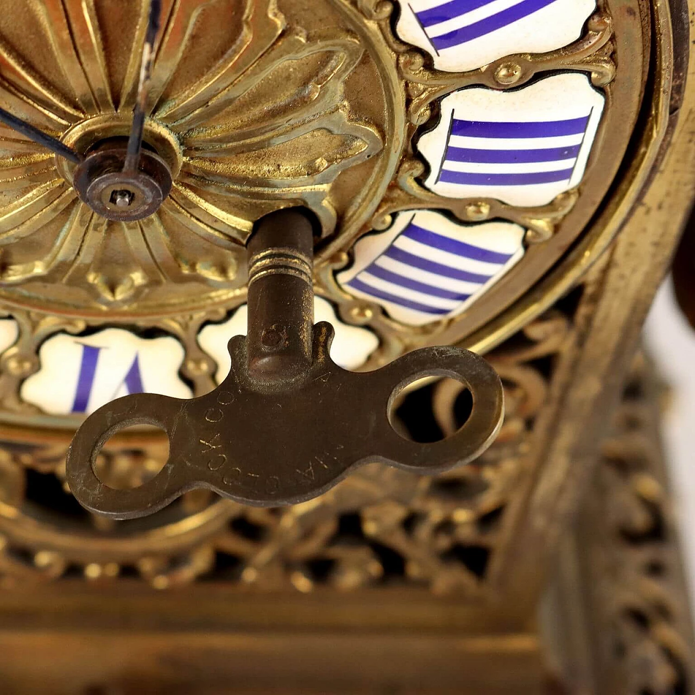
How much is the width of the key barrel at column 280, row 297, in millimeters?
~8 millimetres.
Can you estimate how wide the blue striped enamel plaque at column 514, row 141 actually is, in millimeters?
~14 millimetres.
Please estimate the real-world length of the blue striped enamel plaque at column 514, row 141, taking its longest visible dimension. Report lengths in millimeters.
~22 millimetres.
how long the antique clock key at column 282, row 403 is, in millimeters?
~49 millimetres.
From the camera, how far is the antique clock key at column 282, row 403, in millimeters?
~189 millimetres.
